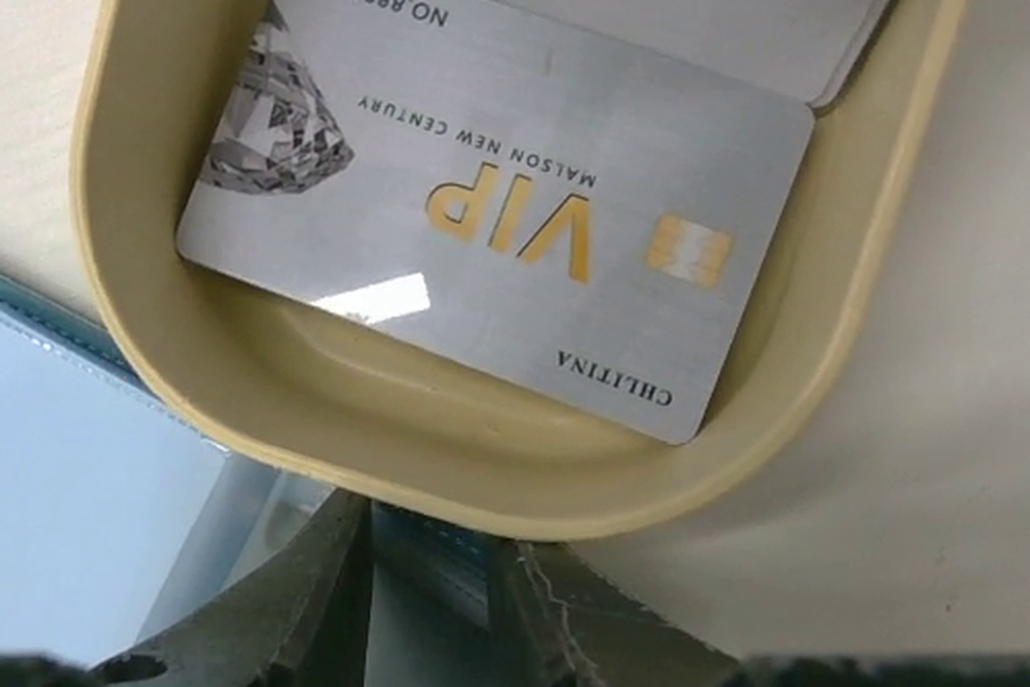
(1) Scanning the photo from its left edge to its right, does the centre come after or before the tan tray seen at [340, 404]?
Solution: after
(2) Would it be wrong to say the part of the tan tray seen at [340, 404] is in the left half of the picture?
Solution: no
